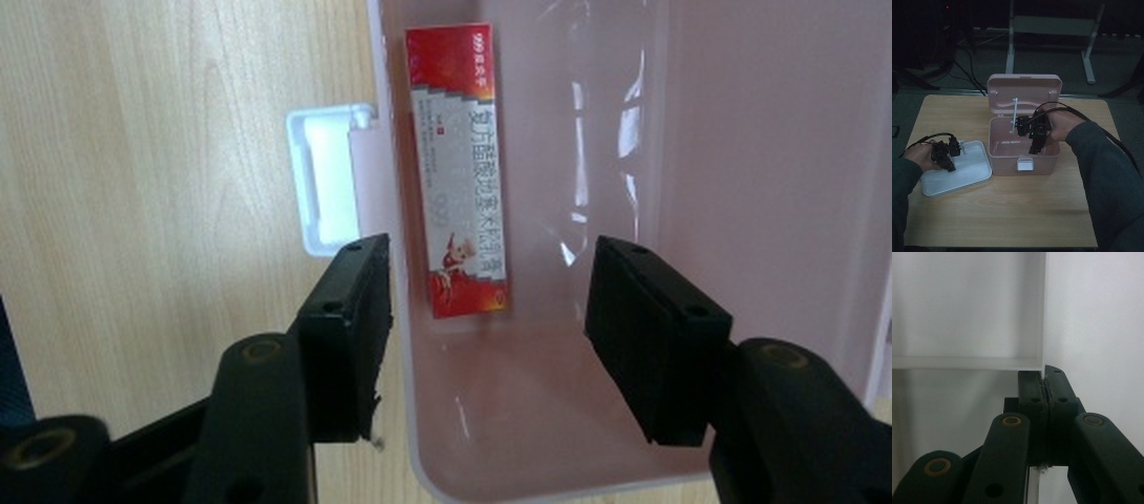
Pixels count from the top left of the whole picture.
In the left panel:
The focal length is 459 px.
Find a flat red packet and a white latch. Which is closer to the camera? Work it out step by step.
Flat red packet: pixel (458, 169), depth ≈ 22.3 cm
White latch: pixel (327, 178), depth ≈ 14.1 cm
Depths: 14.1 < 22.3
Closer: white latch
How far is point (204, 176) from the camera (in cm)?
23.8
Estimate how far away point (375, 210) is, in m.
0.111
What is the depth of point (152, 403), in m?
0.267
